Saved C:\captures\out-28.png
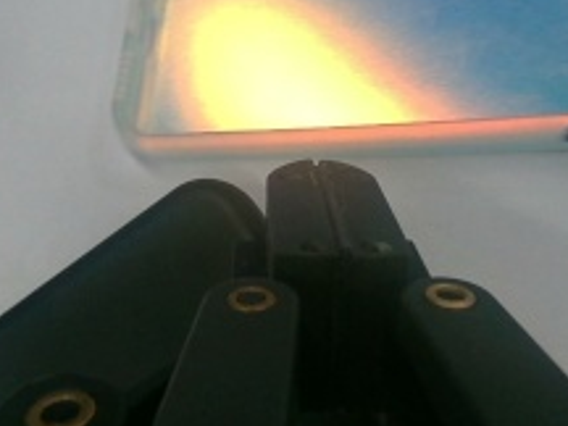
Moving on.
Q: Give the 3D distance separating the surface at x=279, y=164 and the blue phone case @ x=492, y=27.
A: around 2.1 in
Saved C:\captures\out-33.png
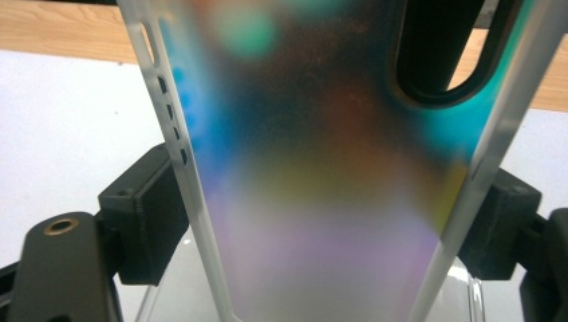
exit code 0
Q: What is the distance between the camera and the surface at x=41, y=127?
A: around 9.1 in
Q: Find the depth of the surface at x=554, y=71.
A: around 9.4 in
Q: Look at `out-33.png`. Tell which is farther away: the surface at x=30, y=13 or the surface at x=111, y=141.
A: the surface at x=30, y=13
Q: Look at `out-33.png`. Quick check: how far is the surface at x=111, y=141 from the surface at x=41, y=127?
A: around 2.7 in
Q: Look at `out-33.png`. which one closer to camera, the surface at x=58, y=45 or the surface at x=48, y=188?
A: the surface at x=48, y=188
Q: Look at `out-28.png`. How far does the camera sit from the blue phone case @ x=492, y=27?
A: around 4.9 in
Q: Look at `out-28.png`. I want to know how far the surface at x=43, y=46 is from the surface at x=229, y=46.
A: around 2.2 in
